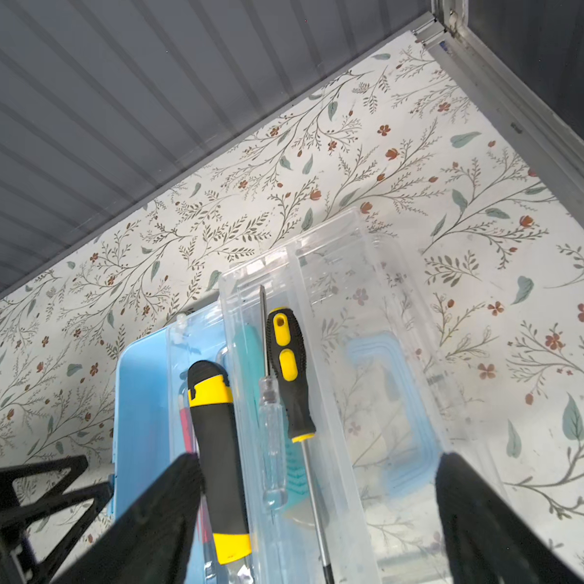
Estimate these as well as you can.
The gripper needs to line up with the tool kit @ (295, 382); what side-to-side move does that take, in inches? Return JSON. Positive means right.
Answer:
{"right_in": -0.6}
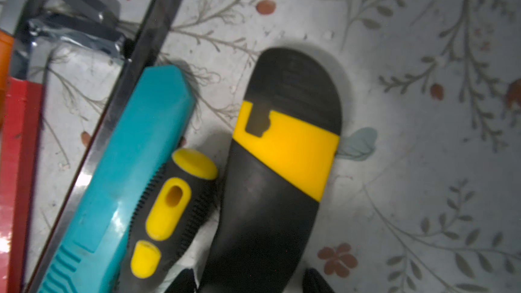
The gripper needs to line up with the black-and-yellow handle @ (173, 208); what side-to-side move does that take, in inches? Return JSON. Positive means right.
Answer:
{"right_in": -1.0}
